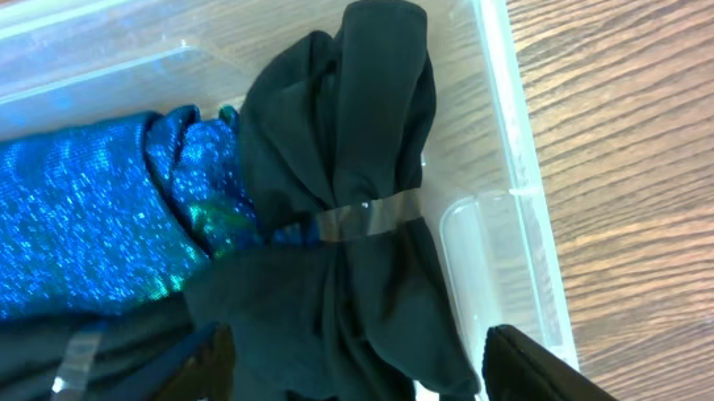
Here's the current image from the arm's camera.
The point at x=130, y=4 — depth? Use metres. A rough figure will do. About 0.25 m.
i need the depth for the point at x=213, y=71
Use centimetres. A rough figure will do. Depth: 25 cm.
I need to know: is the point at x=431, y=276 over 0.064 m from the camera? Yes.
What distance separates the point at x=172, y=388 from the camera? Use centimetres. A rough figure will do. Somewhere near 7 cm.
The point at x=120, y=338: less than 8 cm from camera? No.
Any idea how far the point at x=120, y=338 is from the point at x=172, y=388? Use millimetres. Close to 156 mm.
